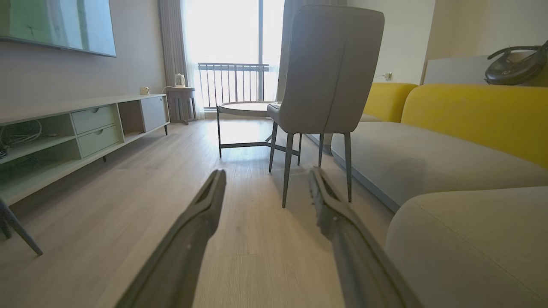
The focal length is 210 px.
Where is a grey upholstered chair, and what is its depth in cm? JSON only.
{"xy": [330, 64], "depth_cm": 90.2}
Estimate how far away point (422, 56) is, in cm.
211.0
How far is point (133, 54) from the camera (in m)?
2.636
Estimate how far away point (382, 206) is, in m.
1.172
